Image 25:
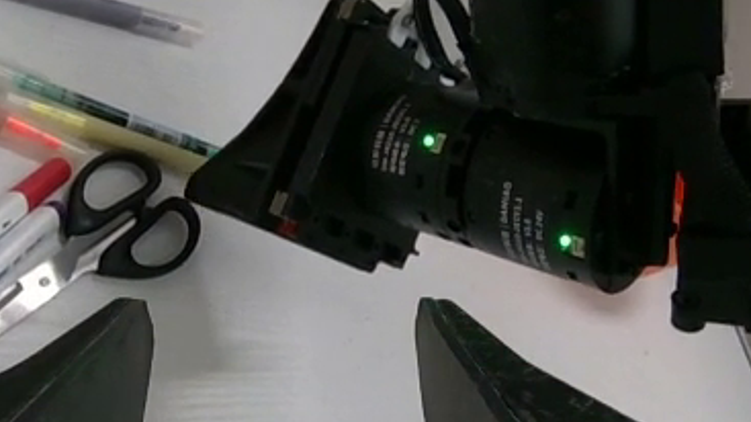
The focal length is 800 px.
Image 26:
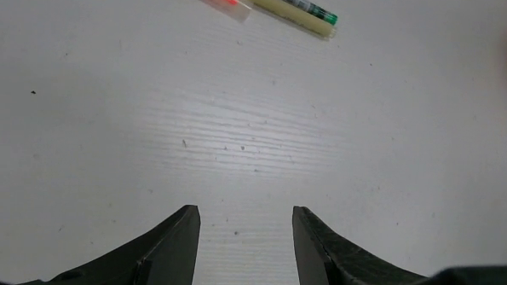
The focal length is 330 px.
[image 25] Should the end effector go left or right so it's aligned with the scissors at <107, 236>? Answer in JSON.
{"estimate": "left"}
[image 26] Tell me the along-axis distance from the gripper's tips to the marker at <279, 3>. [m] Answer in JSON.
{"estimate_m": 0.199}
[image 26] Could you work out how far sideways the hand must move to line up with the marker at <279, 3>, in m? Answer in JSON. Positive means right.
{"right_m": 0.025}
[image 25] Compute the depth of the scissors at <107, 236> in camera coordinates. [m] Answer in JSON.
{"estimate_m": 0.365}
